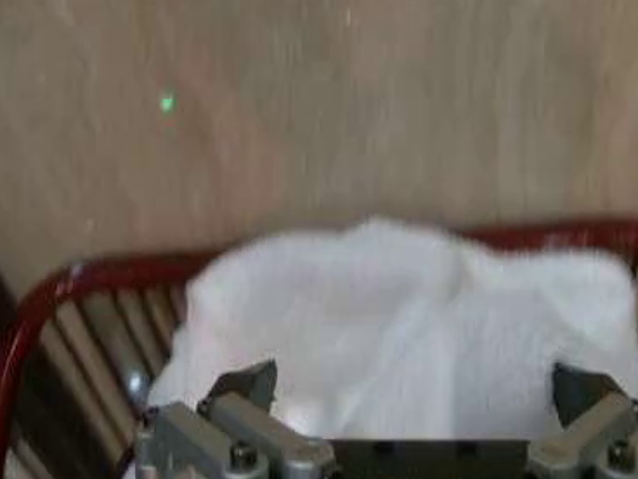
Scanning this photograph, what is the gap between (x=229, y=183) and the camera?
0.362 meters

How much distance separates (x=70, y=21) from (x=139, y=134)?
2.39 inches

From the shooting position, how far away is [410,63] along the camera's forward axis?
0.298 m

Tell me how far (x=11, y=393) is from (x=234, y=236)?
14.0 cm

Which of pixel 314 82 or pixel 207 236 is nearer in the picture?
pixel 314 82

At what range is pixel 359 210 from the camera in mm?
364

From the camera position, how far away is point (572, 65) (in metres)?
0.286

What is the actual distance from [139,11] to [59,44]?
0.164ft

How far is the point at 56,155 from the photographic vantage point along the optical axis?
362mm

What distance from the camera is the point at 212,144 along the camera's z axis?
34.6 centimetres

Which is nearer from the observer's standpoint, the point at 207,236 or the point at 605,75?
the point at 605,75

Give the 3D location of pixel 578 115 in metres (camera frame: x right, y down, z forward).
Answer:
(0.147, -0.053, 0.304)

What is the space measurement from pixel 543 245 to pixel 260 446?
256 millimetres

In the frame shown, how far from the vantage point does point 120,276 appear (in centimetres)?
39.2

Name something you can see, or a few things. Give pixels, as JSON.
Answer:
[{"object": "towel", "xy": [396, 302]}]

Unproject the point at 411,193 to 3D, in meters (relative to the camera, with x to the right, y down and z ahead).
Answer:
(0.058, -0.022, 0.352)

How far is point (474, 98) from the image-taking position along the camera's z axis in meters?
0.305
